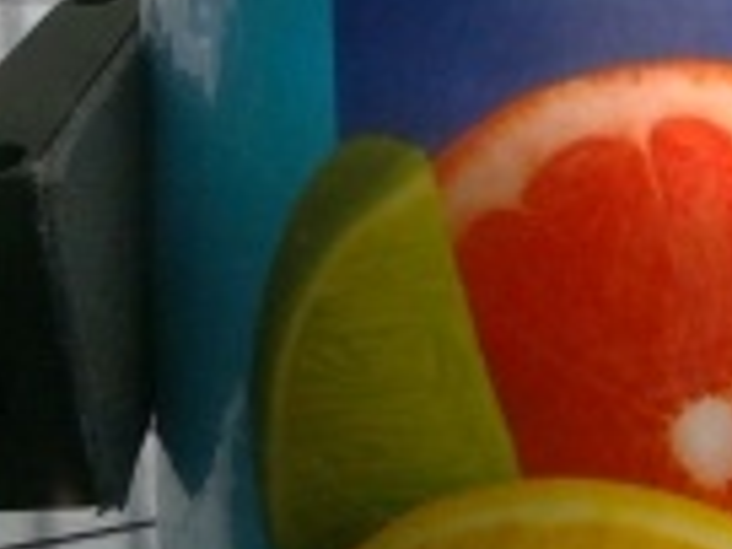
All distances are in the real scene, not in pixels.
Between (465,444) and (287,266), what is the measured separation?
0.051 ft

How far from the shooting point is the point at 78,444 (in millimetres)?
88

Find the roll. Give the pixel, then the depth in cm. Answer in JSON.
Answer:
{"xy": [616, 180], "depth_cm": 6.6}

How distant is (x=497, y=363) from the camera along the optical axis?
0.226 feet

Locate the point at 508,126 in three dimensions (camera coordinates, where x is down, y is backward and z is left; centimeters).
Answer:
(-0.9, -6.7, -0.8)

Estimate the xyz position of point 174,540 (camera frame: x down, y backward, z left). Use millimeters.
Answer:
(19, -90, 14)

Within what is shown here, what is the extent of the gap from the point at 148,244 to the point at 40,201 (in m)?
0.016

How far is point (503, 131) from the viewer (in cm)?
6.7

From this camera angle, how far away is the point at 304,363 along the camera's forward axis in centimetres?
7.4

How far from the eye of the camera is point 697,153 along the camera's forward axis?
0.066 meters

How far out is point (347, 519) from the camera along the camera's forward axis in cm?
7.4

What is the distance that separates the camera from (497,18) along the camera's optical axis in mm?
67

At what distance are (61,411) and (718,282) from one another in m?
0.047

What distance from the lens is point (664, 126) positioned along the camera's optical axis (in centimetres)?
6.6
